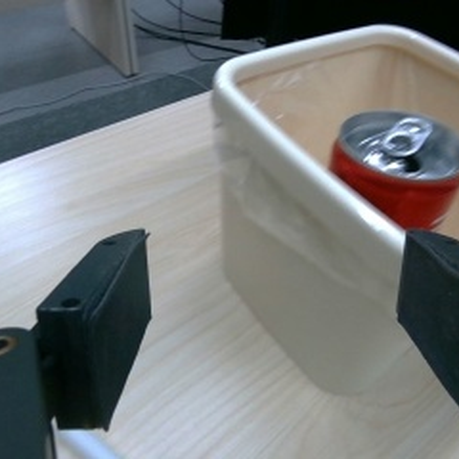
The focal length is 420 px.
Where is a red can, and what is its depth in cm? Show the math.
Pixel: (400, 157)
Edges: (341, 133), (454, 192)
Size in the image = √((454 - 341)² + (192 - 133)²) = 127 px
Actual size ≈ 5.2 cm
Distance = focal length · actual size / size in the image = 420 · 5.2 / 127 = 17.2 cm
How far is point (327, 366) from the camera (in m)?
0.24
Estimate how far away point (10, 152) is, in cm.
132.8
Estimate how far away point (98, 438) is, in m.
0.23
